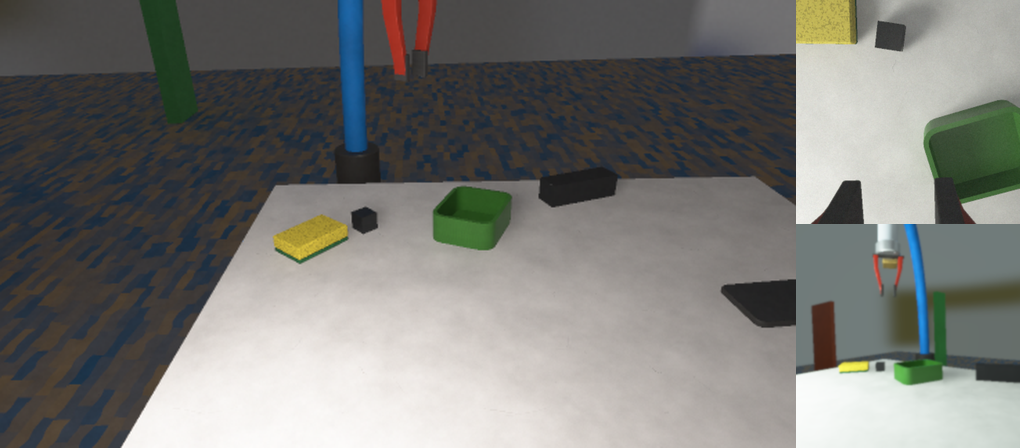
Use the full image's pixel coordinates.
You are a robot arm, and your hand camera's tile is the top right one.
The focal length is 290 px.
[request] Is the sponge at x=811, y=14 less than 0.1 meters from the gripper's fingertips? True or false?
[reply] false
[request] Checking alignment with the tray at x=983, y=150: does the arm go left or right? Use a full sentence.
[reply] For alignment with the tray at x=983, y=150, the direction of travel is right.
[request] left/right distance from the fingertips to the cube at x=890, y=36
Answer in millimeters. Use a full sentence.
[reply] To be in line with the cube at x=890, y=36, the fingertips should slide 22 millimeters to the left.
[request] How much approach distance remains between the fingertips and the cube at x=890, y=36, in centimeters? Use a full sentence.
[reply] The gripper's remaining advance to be level with the cube at x=890, y=36 is 20.3 centimeters.
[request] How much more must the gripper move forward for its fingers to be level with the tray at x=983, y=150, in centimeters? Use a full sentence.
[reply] Counting only the direction the gripper points, the tray at x=983, y=150 is ahead of the jaw tips by 22.6 centimeters.
